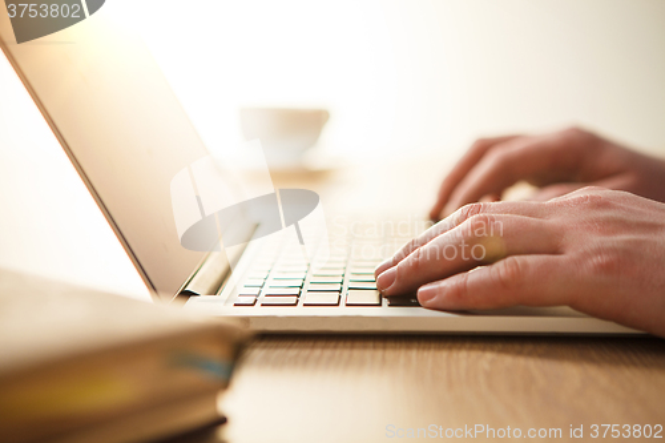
[request] Determine the physical width of the white cup @ (x=283, y=132). Use mm.
[reply] 84 mm
[request] Need the farther of the white cup @ (x=283, y=132) and the laptop keyboard @ (x=319, y=281) from the camera.
[reply] the white cup
[request] depth of the laptop hinge @ (x=213, y=272)
Use mm.
[reply] 235 mm
[request] Now find how far the white cup @ (x=283, y=132) is from the laptop keyboard @ (x=319, y=281). Use mm.
[reply] 311 mm
